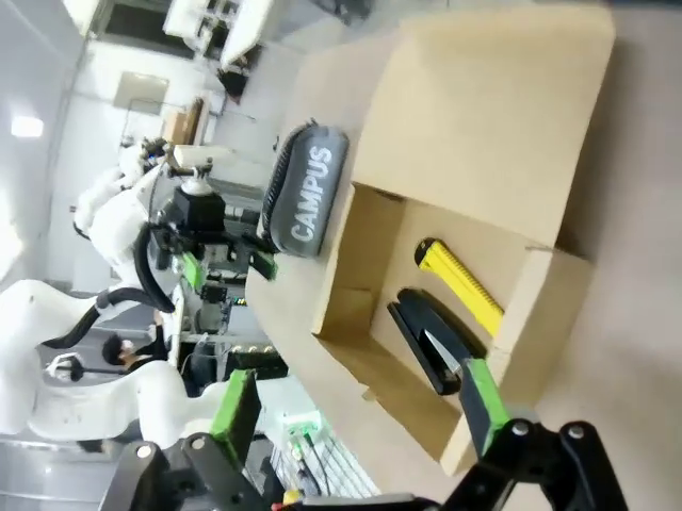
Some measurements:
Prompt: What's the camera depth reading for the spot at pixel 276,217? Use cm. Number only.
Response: 58.5

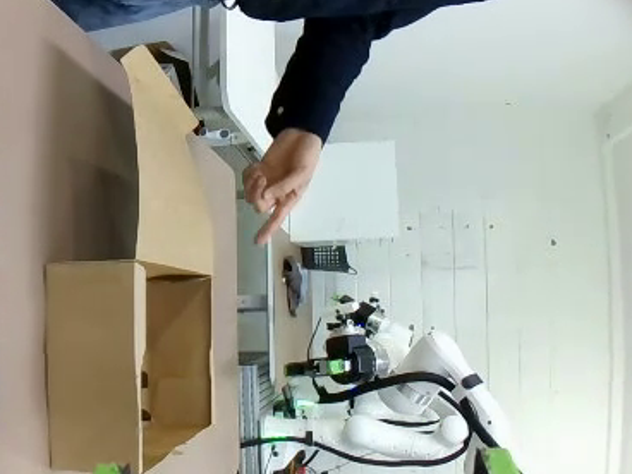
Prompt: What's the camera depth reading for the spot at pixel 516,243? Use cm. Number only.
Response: 339.1

